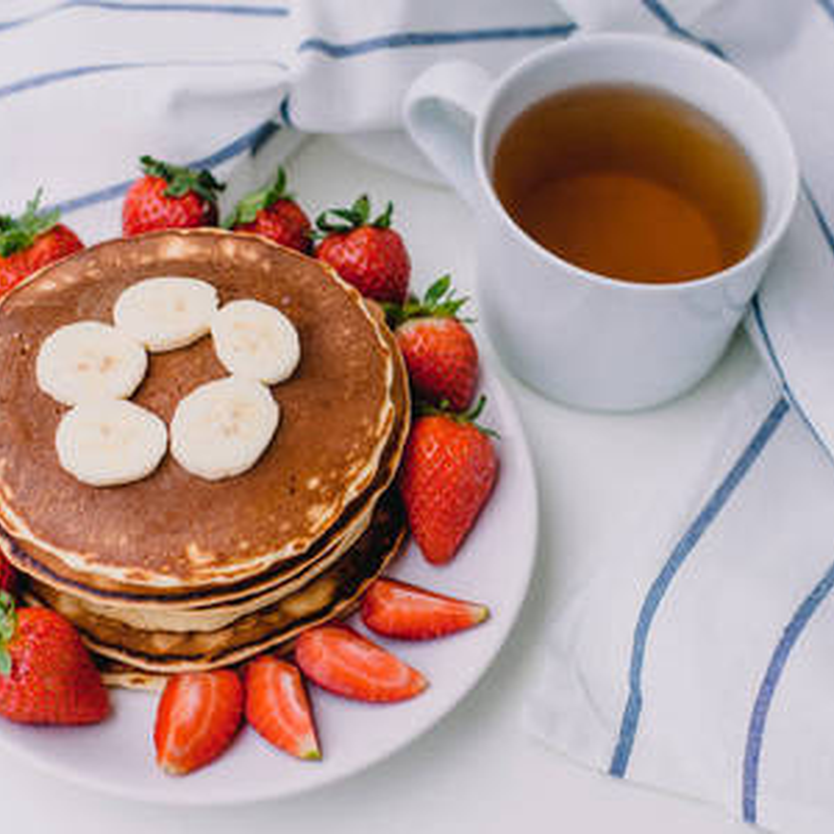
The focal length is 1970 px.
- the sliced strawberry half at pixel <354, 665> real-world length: 4 cm.
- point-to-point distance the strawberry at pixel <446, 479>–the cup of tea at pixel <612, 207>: 11 cm.
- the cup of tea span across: 11 cm.
